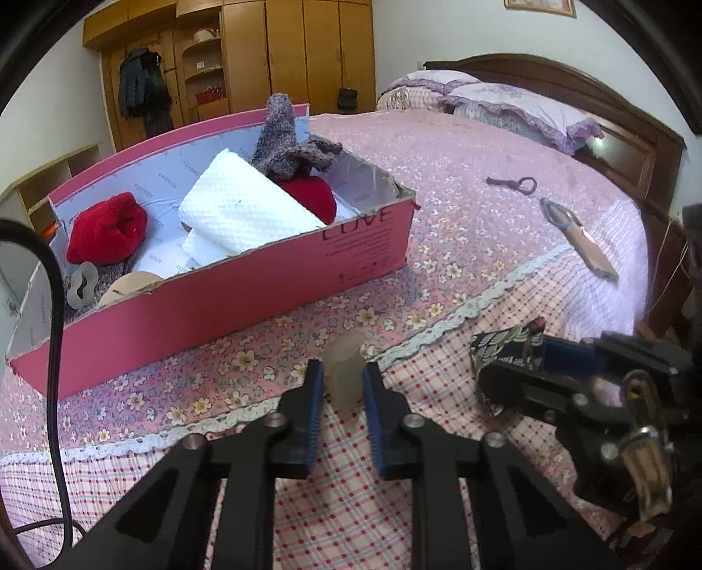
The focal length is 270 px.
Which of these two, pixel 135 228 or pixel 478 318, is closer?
pixel 478 318

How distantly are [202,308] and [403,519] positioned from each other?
129mm

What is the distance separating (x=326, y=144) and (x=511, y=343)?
171 millimetres

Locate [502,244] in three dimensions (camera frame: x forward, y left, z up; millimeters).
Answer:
(190, -136, 46)

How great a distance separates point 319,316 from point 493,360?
0.301ft

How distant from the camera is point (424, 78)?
1079mm

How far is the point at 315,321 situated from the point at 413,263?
77 mm

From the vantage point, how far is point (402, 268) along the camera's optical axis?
0.17 metres

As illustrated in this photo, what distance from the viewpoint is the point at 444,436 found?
0.224 feet

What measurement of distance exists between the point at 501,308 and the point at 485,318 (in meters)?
0.01

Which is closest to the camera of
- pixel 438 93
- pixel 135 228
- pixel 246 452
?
pixel 246 452

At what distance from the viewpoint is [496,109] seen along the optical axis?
769 millimetres

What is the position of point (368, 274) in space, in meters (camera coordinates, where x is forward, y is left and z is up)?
(0.158, -0.018, 0.015)

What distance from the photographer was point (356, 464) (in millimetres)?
99

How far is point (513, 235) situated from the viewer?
207 mm

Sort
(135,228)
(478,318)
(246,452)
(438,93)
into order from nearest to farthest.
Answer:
(246,452), (478,318), (135,228), (438,93)

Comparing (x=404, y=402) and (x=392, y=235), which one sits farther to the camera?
(x=392, y=235)

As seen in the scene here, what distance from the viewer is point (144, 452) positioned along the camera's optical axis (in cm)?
9.1

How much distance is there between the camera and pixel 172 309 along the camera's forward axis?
4.07 inches

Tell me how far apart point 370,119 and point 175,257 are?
103.9cm

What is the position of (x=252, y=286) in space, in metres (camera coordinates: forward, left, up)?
(0.119, 0.039, 0.006)

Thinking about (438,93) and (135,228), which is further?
(438,93)

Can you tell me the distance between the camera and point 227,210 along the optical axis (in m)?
0.14
